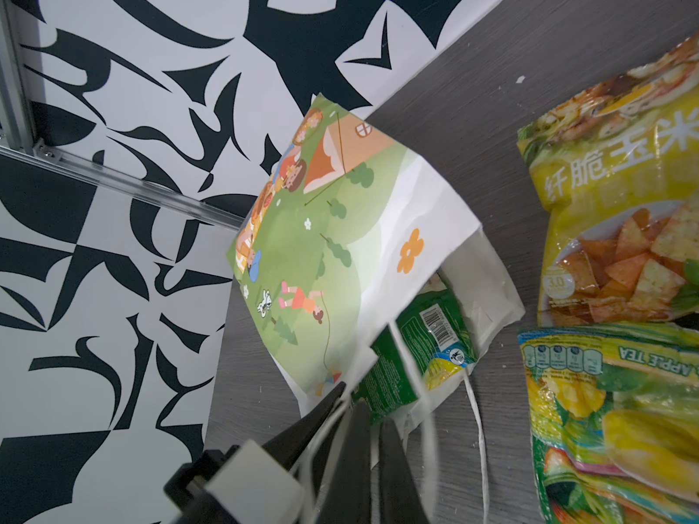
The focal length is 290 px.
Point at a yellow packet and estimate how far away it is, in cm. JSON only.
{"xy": [676, 160], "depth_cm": 13.3}
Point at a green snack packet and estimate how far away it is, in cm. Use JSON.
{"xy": [431, 324], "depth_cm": 22.8}
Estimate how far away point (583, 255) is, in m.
0.170
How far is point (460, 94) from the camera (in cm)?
31.8
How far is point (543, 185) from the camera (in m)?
0.183
